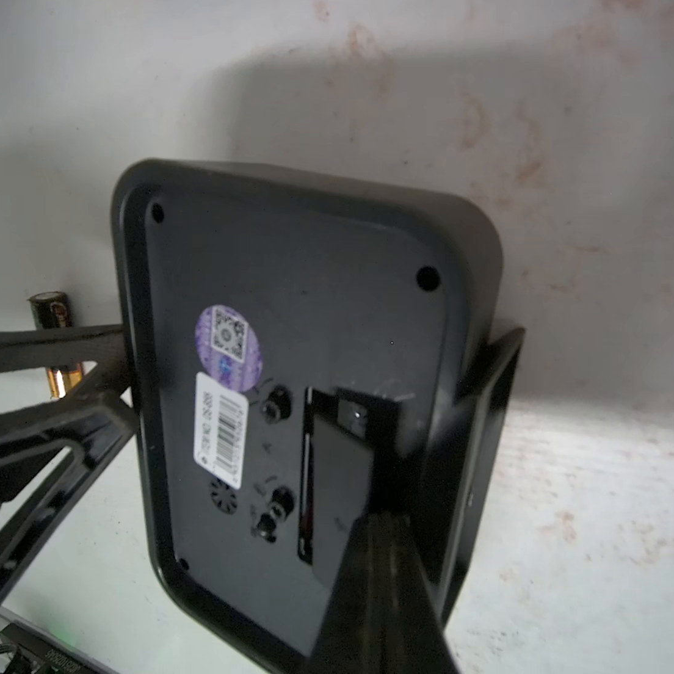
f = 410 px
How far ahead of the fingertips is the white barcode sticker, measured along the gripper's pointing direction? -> Approximately 0.026 metres
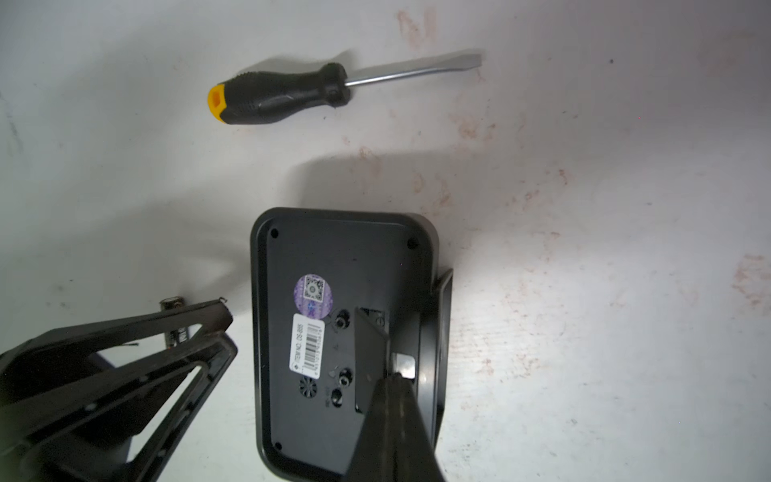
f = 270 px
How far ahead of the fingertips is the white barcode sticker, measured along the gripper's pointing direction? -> Approximately 0.048 metres
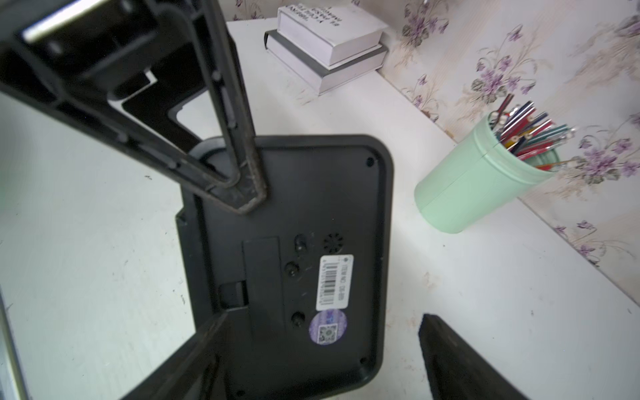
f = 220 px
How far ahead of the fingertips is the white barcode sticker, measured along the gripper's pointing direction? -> Approximately 0.028 metres
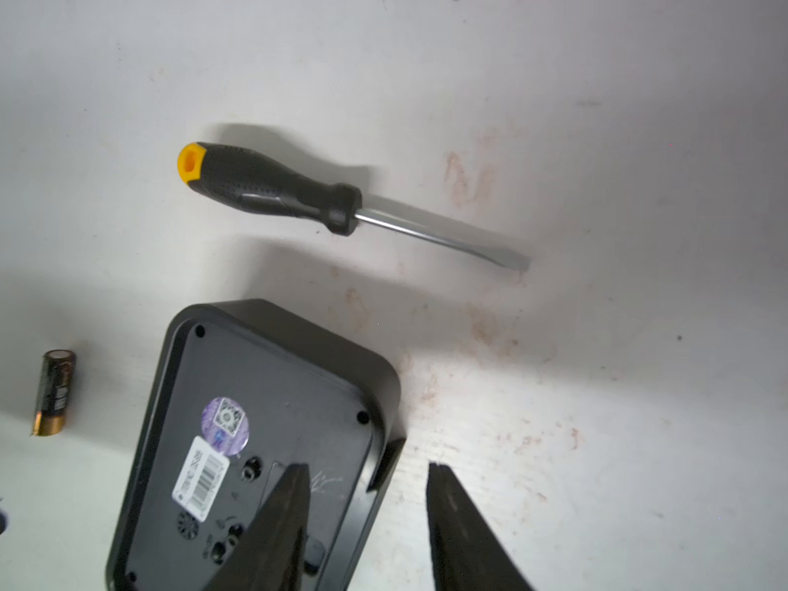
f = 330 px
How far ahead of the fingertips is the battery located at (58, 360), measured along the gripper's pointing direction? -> Approximately 0.094 metres
